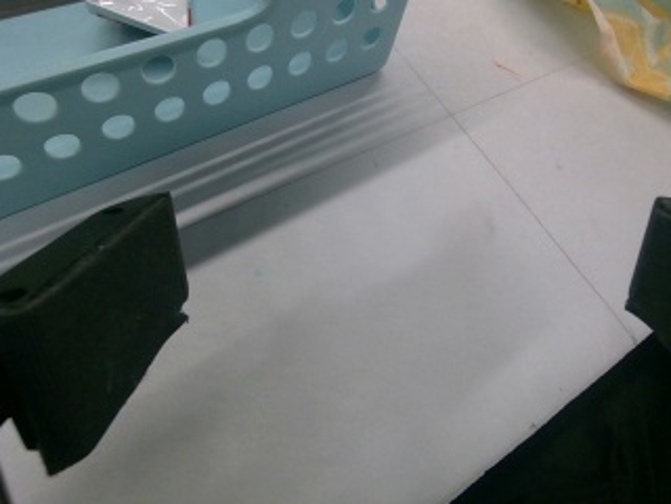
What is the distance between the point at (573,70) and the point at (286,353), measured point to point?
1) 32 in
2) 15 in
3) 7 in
3

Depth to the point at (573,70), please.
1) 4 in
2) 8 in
2

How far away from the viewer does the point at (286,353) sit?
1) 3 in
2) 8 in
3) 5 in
3

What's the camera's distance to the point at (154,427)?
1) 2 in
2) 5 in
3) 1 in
2

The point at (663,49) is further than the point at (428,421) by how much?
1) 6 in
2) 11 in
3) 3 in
3

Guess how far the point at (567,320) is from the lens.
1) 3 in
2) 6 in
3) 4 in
2

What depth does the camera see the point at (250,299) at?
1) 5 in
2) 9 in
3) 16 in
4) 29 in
1

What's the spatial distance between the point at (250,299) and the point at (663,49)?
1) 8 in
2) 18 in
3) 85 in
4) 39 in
1

